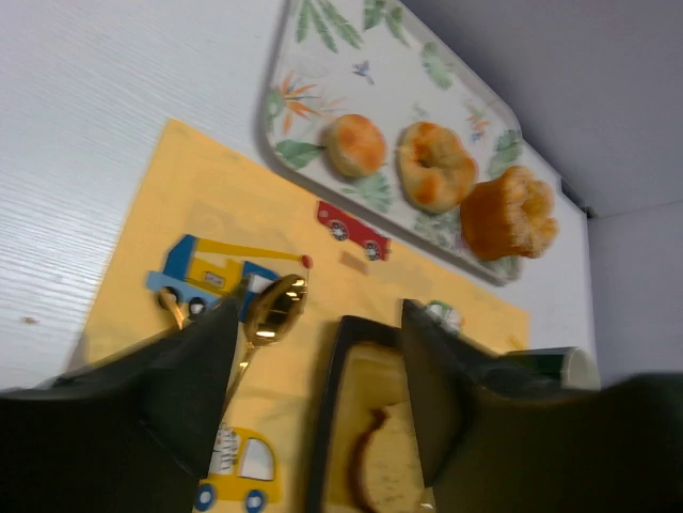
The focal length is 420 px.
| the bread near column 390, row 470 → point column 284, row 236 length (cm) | 23 |
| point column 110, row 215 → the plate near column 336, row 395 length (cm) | 23 |
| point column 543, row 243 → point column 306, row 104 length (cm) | 34 |
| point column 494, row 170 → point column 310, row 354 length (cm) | 44 |
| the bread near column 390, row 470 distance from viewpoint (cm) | 37 |
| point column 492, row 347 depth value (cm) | 56 |
